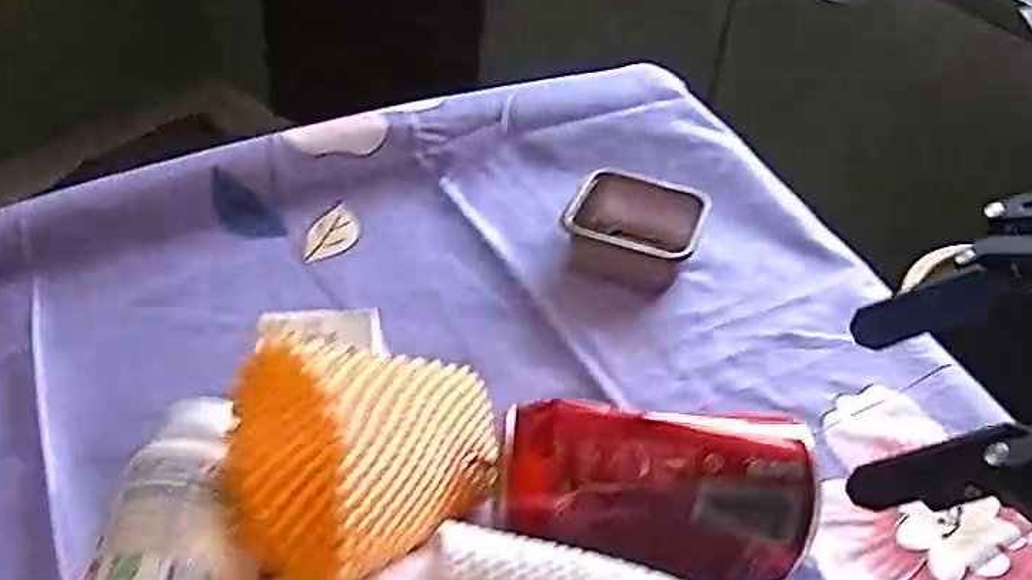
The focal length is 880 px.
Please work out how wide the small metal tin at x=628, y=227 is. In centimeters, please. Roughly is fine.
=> Close to 7 cm.
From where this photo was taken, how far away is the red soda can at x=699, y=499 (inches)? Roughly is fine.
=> About 11 in from the camera.
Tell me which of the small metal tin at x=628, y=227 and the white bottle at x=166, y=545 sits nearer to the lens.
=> The white bottle is in front.
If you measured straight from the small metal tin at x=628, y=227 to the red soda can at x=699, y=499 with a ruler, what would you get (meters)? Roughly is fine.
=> Close to 0.22 m.
